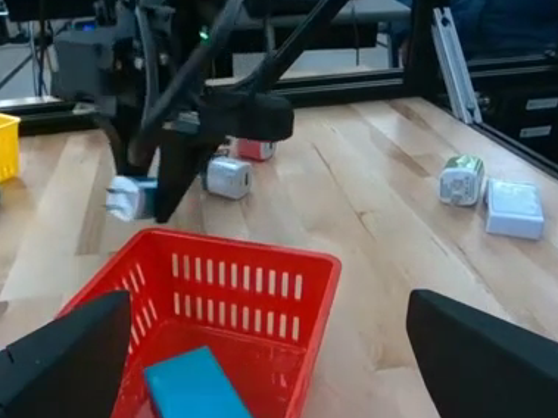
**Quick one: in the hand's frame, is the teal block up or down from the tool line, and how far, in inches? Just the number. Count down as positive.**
3.7

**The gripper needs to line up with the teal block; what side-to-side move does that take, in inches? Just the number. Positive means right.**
-0.9

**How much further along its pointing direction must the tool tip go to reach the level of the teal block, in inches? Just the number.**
2.8

